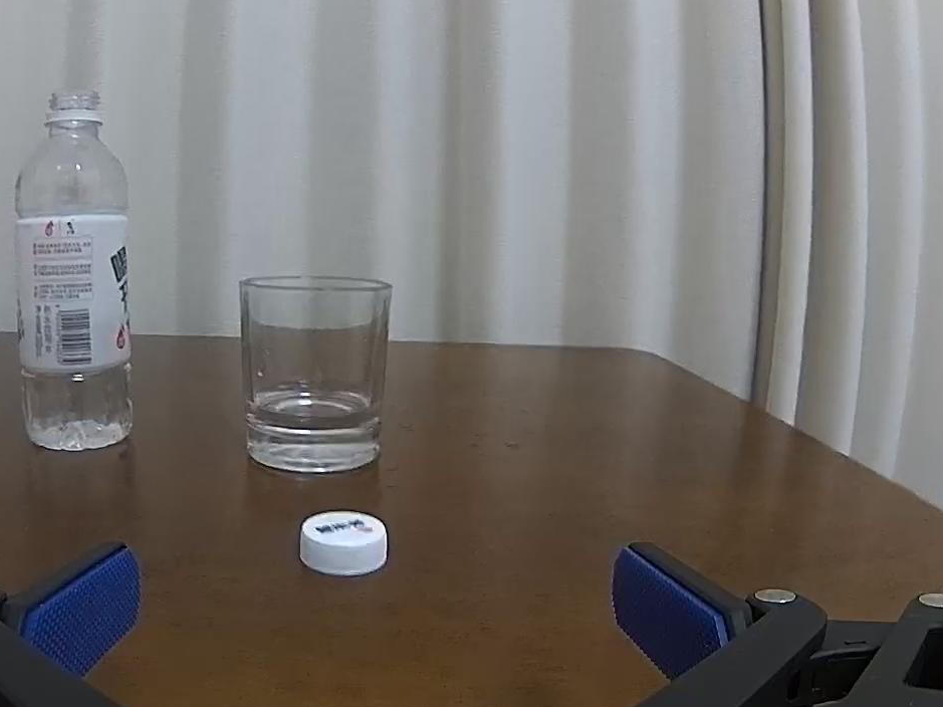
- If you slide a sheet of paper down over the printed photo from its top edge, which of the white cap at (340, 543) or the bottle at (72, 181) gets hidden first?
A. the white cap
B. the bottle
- B. the bottle
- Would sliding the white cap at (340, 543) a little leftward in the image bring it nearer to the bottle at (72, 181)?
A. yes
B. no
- A. yes
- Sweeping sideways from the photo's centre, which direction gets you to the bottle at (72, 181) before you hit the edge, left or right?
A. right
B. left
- B. left
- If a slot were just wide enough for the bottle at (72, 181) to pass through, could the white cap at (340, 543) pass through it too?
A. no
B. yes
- B. yes
